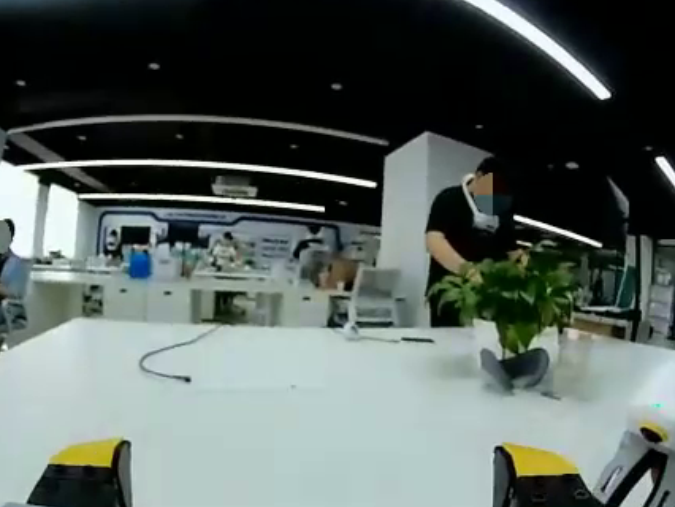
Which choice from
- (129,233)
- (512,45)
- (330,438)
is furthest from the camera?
(129,233)

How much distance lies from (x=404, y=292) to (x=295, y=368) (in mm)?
2491

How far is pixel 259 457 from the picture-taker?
34.9cm

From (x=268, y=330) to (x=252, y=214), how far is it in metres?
3.86

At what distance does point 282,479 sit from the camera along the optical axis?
1.012ft

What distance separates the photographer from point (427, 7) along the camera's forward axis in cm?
161.8

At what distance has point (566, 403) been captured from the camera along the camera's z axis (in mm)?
515

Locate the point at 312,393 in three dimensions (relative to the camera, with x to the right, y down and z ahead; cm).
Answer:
(-4.4, 26.0, 58.3)

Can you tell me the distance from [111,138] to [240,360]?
13.360 ft

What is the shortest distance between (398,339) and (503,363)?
450 millimetres

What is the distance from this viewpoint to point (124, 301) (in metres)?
2.23

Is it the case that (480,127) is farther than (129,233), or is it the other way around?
(129,233)

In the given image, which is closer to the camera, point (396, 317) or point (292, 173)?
point (396, 317)

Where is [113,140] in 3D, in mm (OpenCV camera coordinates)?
(-2814, -1521, 3405)

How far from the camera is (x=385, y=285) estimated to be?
294.8 centimetres

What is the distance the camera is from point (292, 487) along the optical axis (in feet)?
0.97

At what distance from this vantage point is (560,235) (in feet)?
14.16

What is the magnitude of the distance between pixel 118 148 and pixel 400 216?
3747 millimetres

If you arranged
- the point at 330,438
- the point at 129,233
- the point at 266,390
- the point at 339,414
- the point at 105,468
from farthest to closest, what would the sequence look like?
the point at 129,233, the point at 266,390, the point at 339,414, the point at 330,438, the point at 105,468

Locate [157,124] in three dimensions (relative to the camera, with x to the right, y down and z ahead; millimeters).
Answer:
(-2004, -1515, 3214)

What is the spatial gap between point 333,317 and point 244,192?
8.320 feet

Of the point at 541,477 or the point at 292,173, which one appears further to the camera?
the point at 292,173

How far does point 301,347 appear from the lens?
0.91 metres
